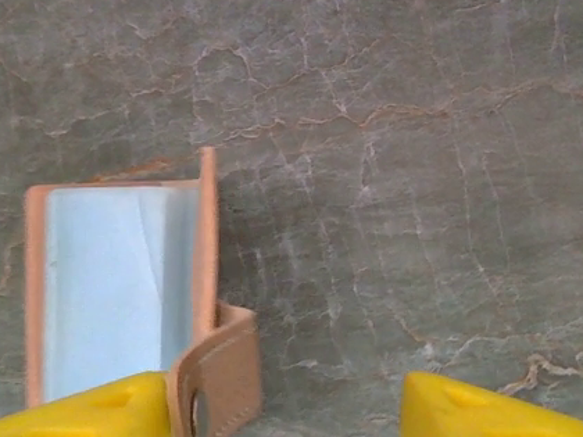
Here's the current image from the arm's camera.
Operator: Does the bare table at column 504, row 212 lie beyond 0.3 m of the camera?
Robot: No.
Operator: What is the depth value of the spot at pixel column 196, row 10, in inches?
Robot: The camera is 8.7 in from the spot at pixel column 196, row 10.
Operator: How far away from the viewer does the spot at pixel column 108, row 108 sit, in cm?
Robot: 23.5 cm.
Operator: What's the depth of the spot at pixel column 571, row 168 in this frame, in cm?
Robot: Its depth is about 17.5 cm.
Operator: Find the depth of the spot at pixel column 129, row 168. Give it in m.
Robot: Close to 0.231 m.
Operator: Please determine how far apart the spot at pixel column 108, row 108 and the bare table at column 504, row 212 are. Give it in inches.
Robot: I'd say 6.6 in.
